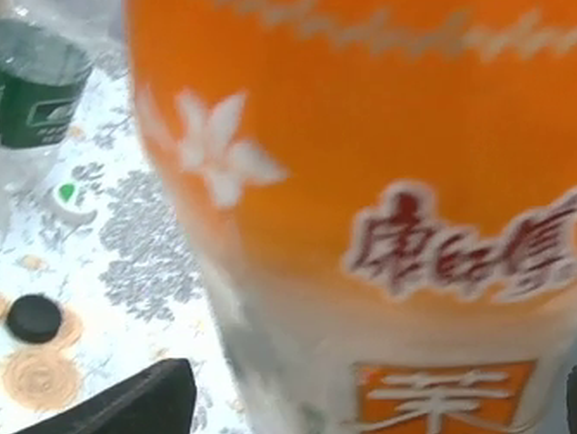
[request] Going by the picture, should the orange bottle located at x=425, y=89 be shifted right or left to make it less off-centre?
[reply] left
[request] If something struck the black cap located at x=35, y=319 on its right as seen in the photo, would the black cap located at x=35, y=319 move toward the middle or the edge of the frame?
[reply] the edge
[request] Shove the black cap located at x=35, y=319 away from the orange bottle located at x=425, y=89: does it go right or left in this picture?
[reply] left
